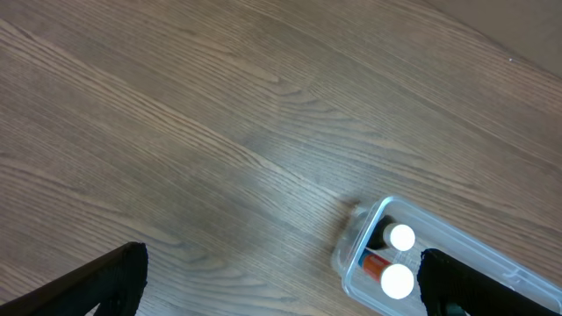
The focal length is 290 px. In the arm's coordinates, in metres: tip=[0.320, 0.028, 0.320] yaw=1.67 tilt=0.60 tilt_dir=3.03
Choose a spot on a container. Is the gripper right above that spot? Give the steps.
Container: pixel (437, 236)
Where the gripper would land: (249, 209)
Gap right in the image ≈ 0.293 m
Gap up in the image ≈ -0.040 m
Image right, in the arm's axes = (cos(yaw), sin(yaw)) = (cos(1.67), sin(1.67)) = (-0.099, 0.995)
Image up, in the arm's axes = (-sin(yaw), cos(yaw)) = (-0.995, -0.099)
Move = gap right · image right + gap up · image up = 0.293 · (-0.099, 0.995) + (-0.040) · (-0.995, -0.099) = (0.011, 0.295) m
Target = tip + move = (0.320, 0.028) + (0.011, 0.295) = (0.331, 0.323) m
Length of the move = √(0.011² + 0.295²) = 0.295 m
Lined up (within 0.02 m)? 0.295 ≥ 0.02, so no
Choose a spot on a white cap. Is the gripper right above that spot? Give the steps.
White cap: pixel (399, 235)
Where the gripper would land: (249, 209)
Gap right in the image ≈ 0.166 m
Gap up in the image ≈ -0.023 m
Image right, in the arm's axes = (cos(yaw), sin(yaw)) = (cos(1.67), sin(1.67)) = (-0.099, 0.995)
Image up, in the arm's axes = (-sin(yaw), cos(yaw)) = (-0.995, -0.099)
Move = gap right · image right + gap up · image up = 0.166 · (-0.099, 0.995) + (-0.023) · (-0.995, -0.099) = (0.006, 0.167) m
Target = tip + move = (0.320, 0.028) + (0.006, 0.167) = (0.326, 0.195) m
Length of the move = √(0.006² + 0.167²) = 0.167 m
Lined up (within 0.02 m)? 0.167 ≥ 0.02, so no
